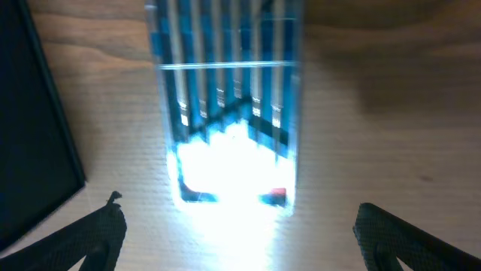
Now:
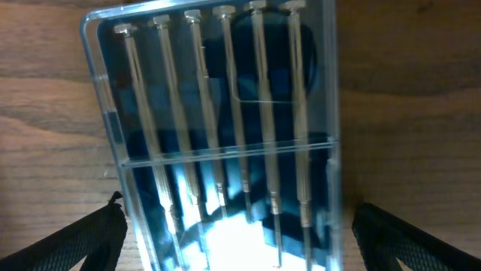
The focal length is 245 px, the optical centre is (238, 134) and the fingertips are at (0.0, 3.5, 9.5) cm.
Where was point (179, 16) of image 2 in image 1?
out of view
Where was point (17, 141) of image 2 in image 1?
[97, 66]
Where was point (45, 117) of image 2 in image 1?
[118, 48]
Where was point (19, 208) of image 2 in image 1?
[97, 116]
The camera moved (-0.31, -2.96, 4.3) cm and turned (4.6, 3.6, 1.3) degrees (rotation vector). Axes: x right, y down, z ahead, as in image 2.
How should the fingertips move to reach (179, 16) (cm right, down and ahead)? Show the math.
Same point in image 1: out of view, so can't triangulate
Depth by eye ≈ 8.0 cm
Right of the camera = (x - centre x) · depth / focal length = (179 - 238) · 8.0 / 245 = -1.9 cm
Down from the camera = (y - centre y) · depth / focal length = (16 - 134) · 8.0 / 245 = -3.9 cm
From the fingertips = (right, down, depth) - fingertips = (-1.9, -3.9, 8.0) - (0.0, 3.5, 9.5) = (-1.9, -7.4, -1.5) cm
Would the fingertips close on that exact spot? no
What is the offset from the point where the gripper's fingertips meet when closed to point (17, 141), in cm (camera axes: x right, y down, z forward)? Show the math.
Same point in image 1: (97, 66)
Lens distortion: small
Without the rotation = (97, 66) rotated by (-4.6, -3.6, -1.3) degrees = (77, 88)
Disparity in x = 77 - 17 = 60 px
Pixels from centre = 77 - 238 = -161 px
Depth = (focal length · move right - pixels from centre · move ahead) / disparity = (245 · (-0.31) - (-161) · 4.3) / 60 = (-75.95 - (-692.3)) / 60 = 616.35 / 60 = 10.3 cm
Right of the camera = (x - centre x) · depth / focal length = (17 - 238) · 10.3 / 245 = -9.3 cm
Down from the camera = (y - centre y) · depth / focal length = (141 - 134) · 10.3 / 245 = 0.3 cm
From the fingertips = (right, down, depth) - fingertips = (-9.3, 0.3, 10.3) - (0.0, 3.5, 9.5) = (-9.3, -3.2, 0.8) cm
Would the fingertips close on that exact spot? no
